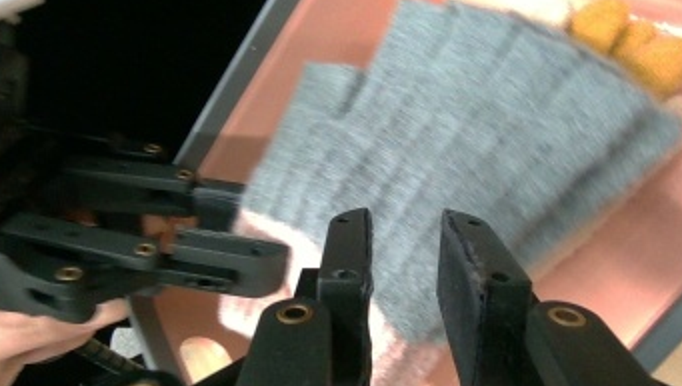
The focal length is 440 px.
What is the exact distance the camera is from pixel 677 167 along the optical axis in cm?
15.7

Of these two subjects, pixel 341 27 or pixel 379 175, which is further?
pixel 341 27

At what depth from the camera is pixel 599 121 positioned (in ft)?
0.422

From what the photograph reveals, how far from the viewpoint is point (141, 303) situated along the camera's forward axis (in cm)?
21.4

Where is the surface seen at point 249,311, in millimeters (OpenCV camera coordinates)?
(-36, 47, 172)

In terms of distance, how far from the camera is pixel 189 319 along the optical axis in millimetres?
220

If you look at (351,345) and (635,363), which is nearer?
(635,363)

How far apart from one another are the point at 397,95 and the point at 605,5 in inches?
3.42

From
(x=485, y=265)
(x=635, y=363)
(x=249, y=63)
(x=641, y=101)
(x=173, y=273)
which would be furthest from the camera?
(x=249, y=63)

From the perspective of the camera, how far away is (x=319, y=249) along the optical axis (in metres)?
0.155

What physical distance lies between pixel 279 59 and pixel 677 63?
0.528ft

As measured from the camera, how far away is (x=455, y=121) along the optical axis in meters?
0.148

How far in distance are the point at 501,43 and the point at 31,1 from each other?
0.515ft

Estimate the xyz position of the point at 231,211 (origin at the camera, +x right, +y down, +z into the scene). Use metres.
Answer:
(-0.045, 0.008, 0.181)

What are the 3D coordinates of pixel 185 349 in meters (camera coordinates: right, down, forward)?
(-0.074, 0.074, 0.206)

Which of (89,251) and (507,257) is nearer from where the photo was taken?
(507,257)

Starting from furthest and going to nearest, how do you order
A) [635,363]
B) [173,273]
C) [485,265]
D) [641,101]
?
1. [173,273]
2. [641,101]
3. [485,265]
4. [635,363]

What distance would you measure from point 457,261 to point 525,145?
0.071 meters

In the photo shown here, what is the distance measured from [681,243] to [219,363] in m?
0.202

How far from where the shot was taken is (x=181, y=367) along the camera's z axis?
0.196 m

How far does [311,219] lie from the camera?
0.156 m

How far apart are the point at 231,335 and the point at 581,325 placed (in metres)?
0.194

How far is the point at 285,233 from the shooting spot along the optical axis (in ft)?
0.526
